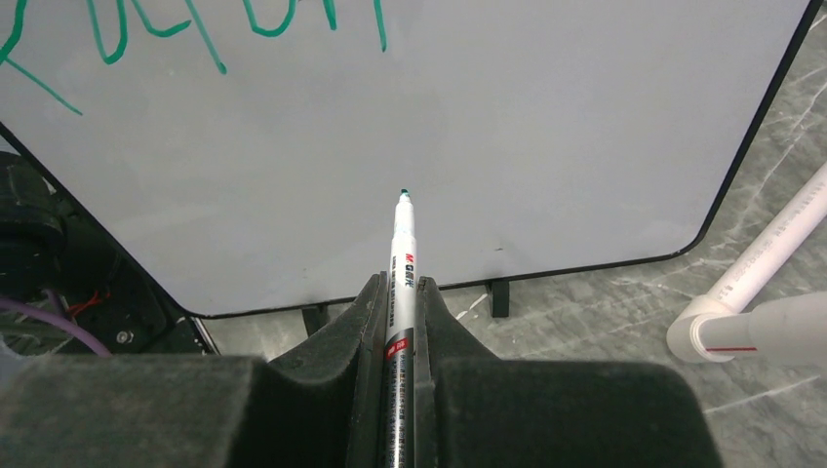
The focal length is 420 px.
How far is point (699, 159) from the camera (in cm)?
26.5
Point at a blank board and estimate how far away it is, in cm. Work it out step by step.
Pixel: (228, 122)
Edge pixels: (35, 157), (736, 157)
Apparent size = 736 - 35 = 701 px
Real size ≈ 41.3 cm
Depth = focal length · real size / apparent size = 420 · 41.3 / 701 = 24.7 cm
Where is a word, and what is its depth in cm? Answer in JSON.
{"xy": [110, 58], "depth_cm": 19.9}
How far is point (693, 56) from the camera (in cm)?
21.5
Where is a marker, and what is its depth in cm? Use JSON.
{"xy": [403, 244], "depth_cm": 15.7}
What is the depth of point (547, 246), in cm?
32.1
